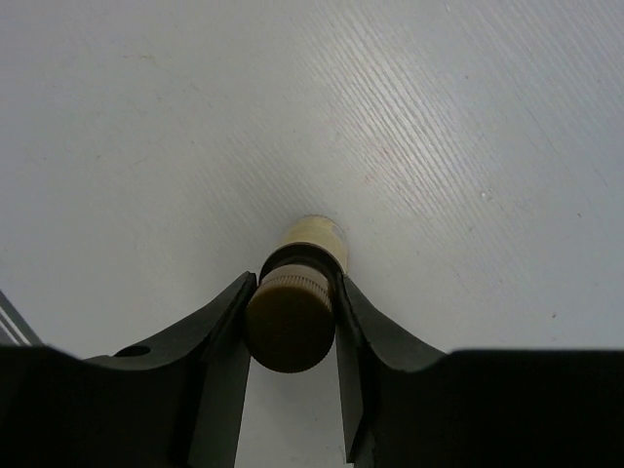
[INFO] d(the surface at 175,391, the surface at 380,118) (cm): 22.8
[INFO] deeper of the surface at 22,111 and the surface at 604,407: surface at 22,111
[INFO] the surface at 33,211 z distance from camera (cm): 28.7
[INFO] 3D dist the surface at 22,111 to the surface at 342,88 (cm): 23.4
